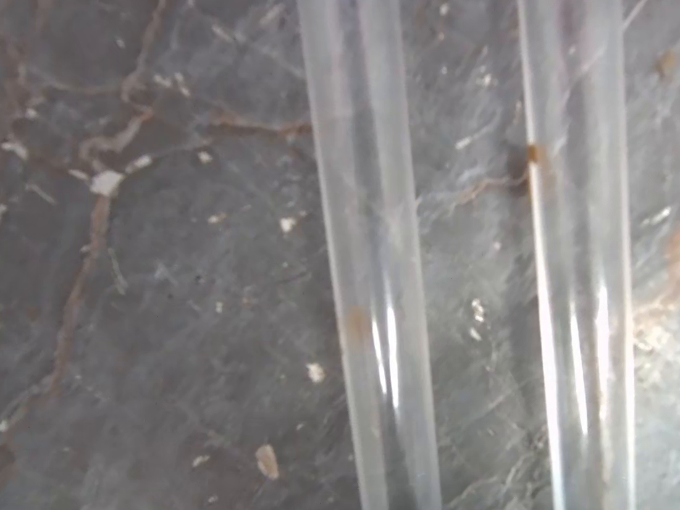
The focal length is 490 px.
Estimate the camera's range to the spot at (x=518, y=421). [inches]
The depth is 3.3 inches.
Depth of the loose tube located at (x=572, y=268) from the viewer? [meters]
0.082 meters, roughly.
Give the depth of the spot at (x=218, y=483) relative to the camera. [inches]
Somewhere near 3.7 inches.
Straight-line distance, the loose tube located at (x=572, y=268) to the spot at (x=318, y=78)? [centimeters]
That's roughly 5.3 centimeters.
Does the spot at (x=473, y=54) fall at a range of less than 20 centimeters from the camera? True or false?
true
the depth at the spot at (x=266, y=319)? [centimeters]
It's 9.0 centimeters away.
